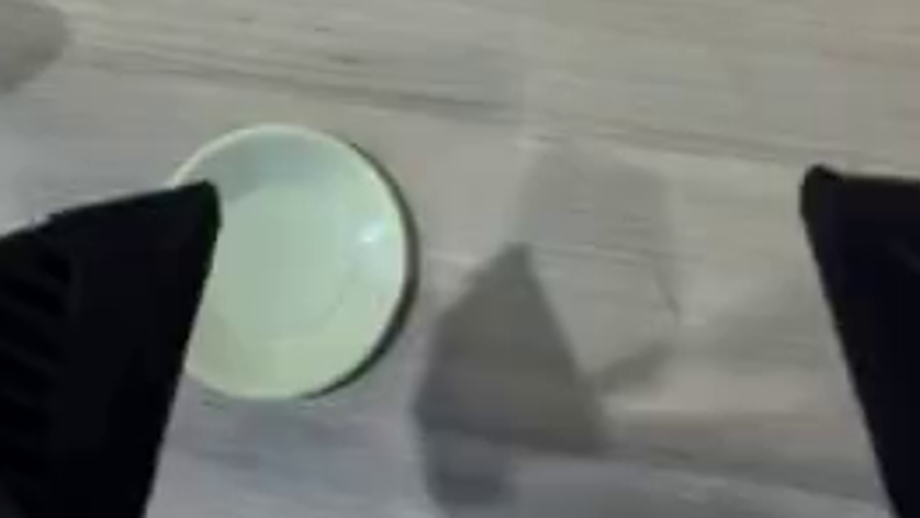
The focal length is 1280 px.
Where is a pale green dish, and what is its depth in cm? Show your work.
Position in the image: (309, 285)
Edge pixels: (286, 128), (305, 393)
Size in pixels = √((305 - 286)² + (393 - 128)²) = 266 px
Physical size ≈ 7.7 cm
Distance from the camera = focal length · physical size / size in pixels = 1280 · 7.7 / 266 = 37.1 cm
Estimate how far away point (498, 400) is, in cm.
36.6
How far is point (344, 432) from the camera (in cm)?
37.1
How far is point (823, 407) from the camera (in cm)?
35.4
